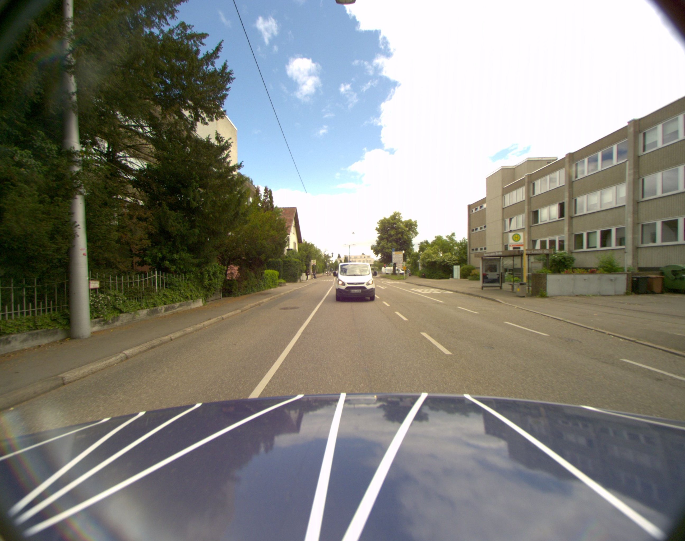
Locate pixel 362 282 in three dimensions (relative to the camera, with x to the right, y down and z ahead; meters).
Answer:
(0.92, 0.48, 12.10)

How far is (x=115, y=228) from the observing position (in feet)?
20.4

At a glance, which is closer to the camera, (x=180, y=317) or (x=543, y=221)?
(x=180, y=317)

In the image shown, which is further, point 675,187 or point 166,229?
point 675,187

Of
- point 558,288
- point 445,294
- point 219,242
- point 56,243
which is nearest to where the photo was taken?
point 56,243

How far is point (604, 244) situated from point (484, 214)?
709 inches

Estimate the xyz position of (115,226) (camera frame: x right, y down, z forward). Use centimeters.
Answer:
(-592, -120, 623)

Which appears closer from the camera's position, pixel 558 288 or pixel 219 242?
pixel 219 242

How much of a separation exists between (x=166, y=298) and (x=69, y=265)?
3.35m

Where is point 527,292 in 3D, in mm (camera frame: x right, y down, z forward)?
(9298, 989, 12204)

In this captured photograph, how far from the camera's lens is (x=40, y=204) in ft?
13.9

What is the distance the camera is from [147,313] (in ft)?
24.4

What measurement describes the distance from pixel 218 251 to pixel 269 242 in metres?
2.62

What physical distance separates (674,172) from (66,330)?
109 ft

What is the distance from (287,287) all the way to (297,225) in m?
24.6

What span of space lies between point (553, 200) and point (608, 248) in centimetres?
725

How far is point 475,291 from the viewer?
15.0 metres

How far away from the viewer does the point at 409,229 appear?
54423 mm

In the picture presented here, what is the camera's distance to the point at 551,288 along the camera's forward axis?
11.9 m

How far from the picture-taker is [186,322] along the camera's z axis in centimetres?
780

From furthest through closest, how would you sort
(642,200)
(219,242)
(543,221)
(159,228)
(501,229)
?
(501,229), (543,221), (642,200), (219,242), (159,228)

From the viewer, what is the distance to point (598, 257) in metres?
20.0

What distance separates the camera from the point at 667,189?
1562cm
